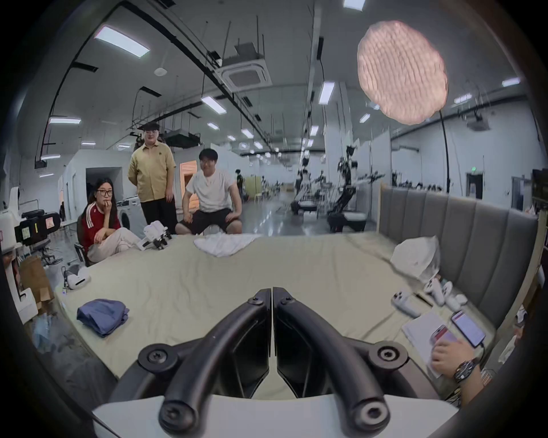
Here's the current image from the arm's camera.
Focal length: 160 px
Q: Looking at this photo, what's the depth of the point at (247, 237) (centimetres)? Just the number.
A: 114
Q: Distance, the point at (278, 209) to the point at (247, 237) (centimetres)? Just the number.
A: 417
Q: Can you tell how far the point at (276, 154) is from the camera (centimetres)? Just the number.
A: 733
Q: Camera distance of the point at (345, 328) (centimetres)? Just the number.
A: 36
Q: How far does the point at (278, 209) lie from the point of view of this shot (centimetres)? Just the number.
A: 528
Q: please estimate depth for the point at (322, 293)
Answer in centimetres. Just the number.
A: 53
